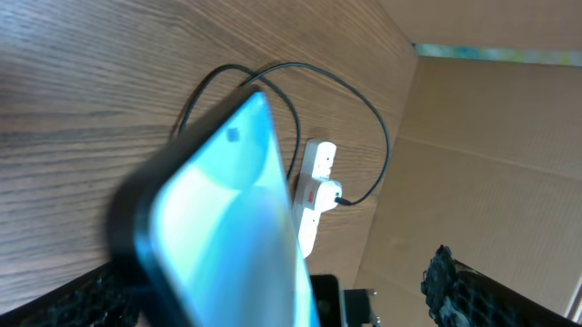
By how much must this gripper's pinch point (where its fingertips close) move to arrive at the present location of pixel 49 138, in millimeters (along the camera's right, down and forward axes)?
(-174, -52, 116)

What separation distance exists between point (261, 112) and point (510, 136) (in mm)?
742

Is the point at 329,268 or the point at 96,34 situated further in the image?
the point at 329,268

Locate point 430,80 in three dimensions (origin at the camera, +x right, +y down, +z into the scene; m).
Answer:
(0.353, -0.213, 0.746)

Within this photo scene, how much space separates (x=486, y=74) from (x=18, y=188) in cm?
82.0

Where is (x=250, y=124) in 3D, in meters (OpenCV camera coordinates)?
(-0.011, -0.011, 0.081)

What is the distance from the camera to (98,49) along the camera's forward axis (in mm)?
219

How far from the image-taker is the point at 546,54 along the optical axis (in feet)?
1.90

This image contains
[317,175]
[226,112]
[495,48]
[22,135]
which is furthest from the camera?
[495,48]

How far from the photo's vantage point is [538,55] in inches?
23.08

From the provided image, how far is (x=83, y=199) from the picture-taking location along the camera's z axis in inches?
9.42

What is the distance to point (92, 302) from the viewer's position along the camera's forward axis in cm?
7.1

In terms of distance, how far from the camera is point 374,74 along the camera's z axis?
0.59 m

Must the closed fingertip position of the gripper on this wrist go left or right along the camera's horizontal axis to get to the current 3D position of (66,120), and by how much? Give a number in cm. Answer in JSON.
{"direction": "left", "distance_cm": 16.5}

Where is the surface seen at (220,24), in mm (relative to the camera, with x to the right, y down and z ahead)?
(-71, -140, 294)

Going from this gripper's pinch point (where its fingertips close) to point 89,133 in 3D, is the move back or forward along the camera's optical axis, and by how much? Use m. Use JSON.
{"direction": "forward", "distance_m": 0.135}

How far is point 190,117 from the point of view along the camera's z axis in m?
0.30

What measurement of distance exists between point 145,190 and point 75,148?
23.4 cm

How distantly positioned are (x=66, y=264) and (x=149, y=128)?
13.2 centimetres

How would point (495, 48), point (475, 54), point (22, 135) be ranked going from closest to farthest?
point (22, 135) → point (495, 48) → point (475, 54)

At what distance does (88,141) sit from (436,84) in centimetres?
75.2

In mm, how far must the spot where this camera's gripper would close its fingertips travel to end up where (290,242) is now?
17

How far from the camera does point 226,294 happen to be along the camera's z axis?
61 millimetres

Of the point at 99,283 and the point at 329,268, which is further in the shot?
the point at 329,268

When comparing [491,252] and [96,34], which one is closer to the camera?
[96,34]

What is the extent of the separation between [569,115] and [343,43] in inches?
19.50

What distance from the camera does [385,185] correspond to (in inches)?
32.48
